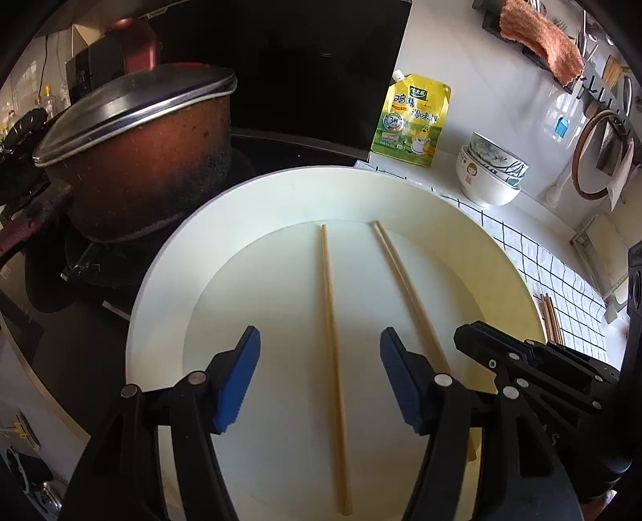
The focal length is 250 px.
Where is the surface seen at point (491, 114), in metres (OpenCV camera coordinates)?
(0.330, -0.299, 0.316)

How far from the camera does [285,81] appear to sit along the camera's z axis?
0.307 m

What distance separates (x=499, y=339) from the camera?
11.8 cm

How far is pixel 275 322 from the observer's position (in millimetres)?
171

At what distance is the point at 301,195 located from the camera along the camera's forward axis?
207 mm

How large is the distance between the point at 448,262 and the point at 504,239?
0.636ft

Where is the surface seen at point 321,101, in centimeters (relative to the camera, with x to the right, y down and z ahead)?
(0.1, -26.9, 32.8)

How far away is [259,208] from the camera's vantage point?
19.1cm

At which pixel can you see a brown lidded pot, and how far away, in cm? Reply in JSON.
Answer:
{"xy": [139, 160], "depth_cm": 10.8}

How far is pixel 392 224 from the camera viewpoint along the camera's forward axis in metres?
0.239

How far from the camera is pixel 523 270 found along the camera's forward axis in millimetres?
294

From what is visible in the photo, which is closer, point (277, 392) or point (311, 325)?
point (277, 392)

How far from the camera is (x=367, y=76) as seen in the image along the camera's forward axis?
280 mm

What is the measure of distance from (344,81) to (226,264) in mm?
321

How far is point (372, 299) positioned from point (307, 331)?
2.33 inches

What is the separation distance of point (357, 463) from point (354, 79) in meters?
0.445

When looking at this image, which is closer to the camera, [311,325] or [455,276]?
[311,325]

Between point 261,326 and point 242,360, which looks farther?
point 261,326

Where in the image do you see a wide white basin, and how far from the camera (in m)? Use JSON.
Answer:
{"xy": [160, 288], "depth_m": 0.122}
